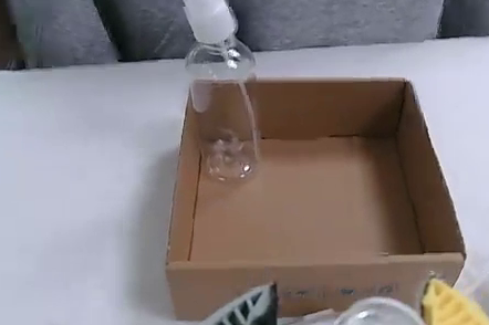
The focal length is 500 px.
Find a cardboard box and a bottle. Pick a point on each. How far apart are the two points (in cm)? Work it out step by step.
Cardboard box: pixel (343, 218), depth ≈ 33.6 cm
Bottle: pixel (220, 60), depth ≈ 28.0 cm
Gap in the image plane ≈ 11.5 cm
Depth gap = 33.6 - 28.0 = 5.6 cm
Distance = √(gap in the image plane² + depth gap²) = √(11.5² + 5.6²) = 12.8 cm
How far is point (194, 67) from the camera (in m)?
0.28
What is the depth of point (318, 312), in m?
0.28
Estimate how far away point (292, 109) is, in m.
0.35
